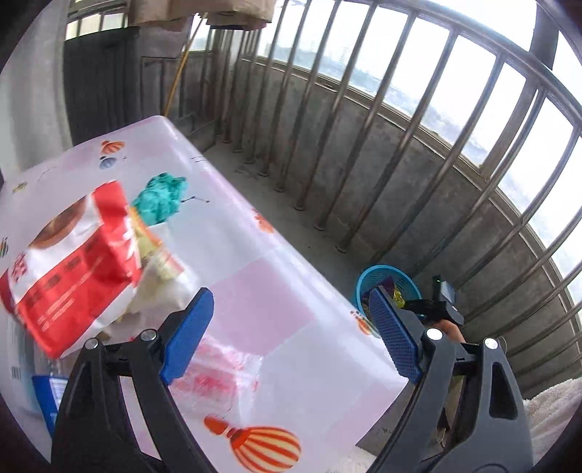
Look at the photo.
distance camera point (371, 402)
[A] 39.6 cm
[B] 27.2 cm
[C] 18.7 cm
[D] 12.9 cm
[C]
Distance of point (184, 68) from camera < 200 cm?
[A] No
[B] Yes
[B]
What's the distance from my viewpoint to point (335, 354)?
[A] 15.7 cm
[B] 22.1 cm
[B]
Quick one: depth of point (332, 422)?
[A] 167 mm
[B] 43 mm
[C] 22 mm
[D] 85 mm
[A]
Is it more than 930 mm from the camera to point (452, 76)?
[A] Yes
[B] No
[B]
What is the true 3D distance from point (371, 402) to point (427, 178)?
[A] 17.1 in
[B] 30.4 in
[B]
